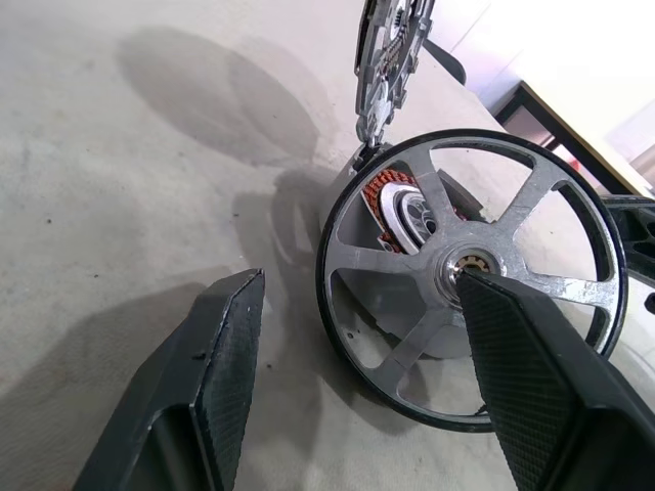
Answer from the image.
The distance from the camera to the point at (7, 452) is 6.8 cm.
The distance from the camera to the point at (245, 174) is 15.0 cm.
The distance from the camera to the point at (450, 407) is 12.9 cm.
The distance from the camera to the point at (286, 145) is 18.0 cm.
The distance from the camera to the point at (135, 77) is 14.9 cm.
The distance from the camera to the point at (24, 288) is 8.5 cm.
